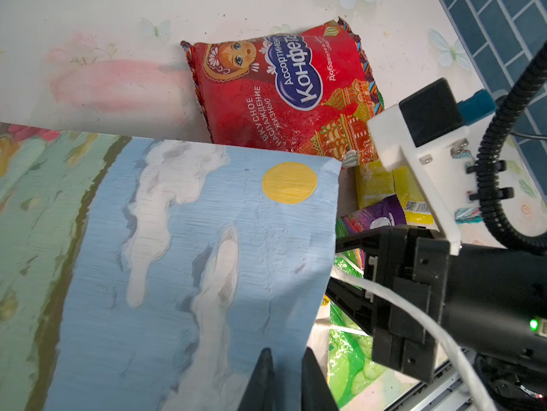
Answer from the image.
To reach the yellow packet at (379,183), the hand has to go right.
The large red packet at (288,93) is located 26.3 cm from the end effector's fingertips.
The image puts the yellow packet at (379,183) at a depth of 33.7 cm.
